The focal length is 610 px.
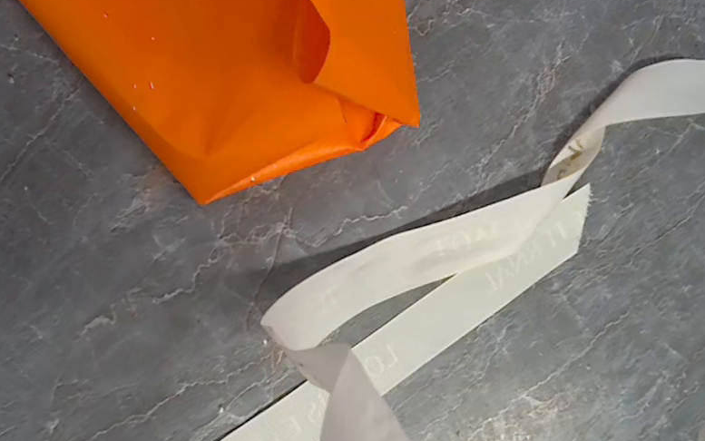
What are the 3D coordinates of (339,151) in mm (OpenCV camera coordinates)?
(-5, -26, 276)

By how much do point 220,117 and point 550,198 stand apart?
0.161 m

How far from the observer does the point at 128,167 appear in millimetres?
265

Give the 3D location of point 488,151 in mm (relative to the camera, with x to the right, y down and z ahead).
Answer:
(66, -29, 305)

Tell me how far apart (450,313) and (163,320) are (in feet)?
0.430

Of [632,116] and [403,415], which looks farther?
[632,116]

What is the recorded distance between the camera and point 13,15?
263mm

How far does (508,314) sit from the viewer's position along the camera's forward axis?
0.975ft

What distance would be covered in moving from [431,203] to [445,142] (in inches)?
1.09

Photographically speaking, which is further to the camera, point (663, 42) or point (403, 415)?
point (663, 42)

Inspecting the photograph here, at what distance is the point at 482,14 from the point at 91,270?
0.210 meters

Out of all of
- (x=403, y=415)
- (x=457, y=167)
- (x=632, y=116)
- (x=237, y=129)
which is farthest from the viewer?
(x=632, y=116)

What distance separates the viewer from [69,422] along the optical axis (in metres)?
0.245

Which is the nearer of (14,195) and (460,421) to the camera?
(14,195)

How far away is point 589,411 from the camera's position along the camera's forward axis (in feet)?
0.988

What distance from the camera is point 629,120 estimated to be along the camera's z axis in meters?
0.325

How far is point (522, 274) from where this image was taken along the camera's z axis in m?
0.300

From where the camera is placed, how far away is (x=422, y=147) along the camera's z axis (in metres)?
0.297

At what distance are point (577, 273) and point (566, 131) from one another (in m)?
0.066

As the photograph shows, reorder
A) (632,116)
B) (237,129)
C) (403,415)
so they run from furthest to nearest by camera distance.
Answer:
(632,116)
(403,415)
(237,129)

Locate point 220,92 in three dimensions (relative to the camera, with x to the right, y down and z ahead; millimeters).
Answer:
(-50, -43, 247)

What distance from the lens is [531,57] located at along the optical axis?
0.316m

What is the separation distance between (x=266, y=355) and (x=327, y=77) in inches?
4.73
